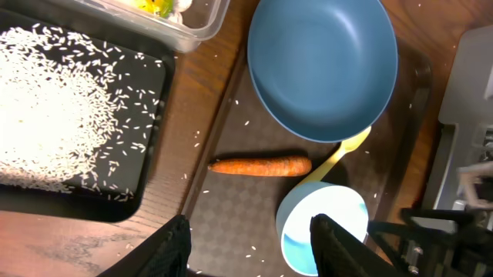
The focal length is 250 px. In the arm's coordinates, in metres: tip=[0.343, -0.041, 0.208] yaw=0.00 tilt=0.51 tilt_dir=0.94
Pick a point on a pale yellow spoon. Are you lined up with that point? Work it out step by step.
Pale yellow spoon: at (343, 150)
Going straight down, the gripper lands at: (190, 157)
Offset right in the image ≈ 0.208 m
Offset up in the image ≈ 0.007 m
Image right, in the arm's axes = (cos(yaw), sin(yaw)) = (cos(0.00), sin(0.00)) = (1.000, 0.000)
Image up, in the arm's axes = (-sin(yaw), cos(yaw)) = (0.000, 1.000)
Move = offset right × image right + offset up × image up = 0.208 × (1.000, 0.000) + 0.007 × (0.000, 1.000) = (0.208, 0.007) m
Goal = tip + move = (0.343, -0.041) + (0.208, 0.007) = (0.551, -0.034) m
Distance to move = √(0.208² + 0.007²) = 0.208 m
Lined up (within 0.02 m)? 0.208 ≥ 0.02, so no
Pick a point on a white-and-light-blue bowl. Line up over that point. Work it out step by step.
White-and-light-blue bowl: at (317, 197)
Going straight down, the gripper lands at: (190, 157)
Offset right in the image ≈ 0.161 m
Offset up in the image ≈ -0.053 m
Image right, in the arm's axes = (cos(yaw), sin(yaw)) = (cos(0.00), sin(0.00)) = (1.000, 0.000)
Image up, in the arm's axes = (-sin(yaw), cos(yaw)) = (0.000, 1.000)
Move = offset right × image right + offset up × image up = 0.161 × (1.000, 0.000) + (-0.053) × (0.000, 1.000) = (0.161, -0.053) m
Goal = tip + move = (0.343, -0.041) + (0.161, -0.053) = (0.504, -0.094) m
Distance to move = √(0.161² + (-0.053)²) = 0.169 m
Lined up before moving (within 0.02 m)? 0.169 ≥ 0.02, so no
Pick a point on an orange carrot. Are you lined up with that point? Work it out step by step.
Orange carrot: at (293, 165)
Going straight down, the gripper lands at: (190, 157)
Offset right in the image ≈ 0.125 m
Offset up in the image ≈ -0.010 m
Image right, in the arm's axes = (cos(yaw), sin(yaw)) = (cos(0.00), sin(0.00)) = (1.000, 0.000)
Image up, in the arm's axes = (-sin(yaw), cos(yaw)) = (0.000, 1.000)
Move = offset right × image right + offset up × image up = 0.125 × (1.000, 0.000) + (-0.010) × (0.000, 1.000) = (0.125, -0.010) m
Goal = tip + move = (0.343, -0.041) + (0.125, -0.010) = (0.468, -0.051) m
Distance to move = √(0.125² + (-0.010)²) = 0.125 m
Lined up (within 0.02 m)? 0.125 ≥ 0.02, so no
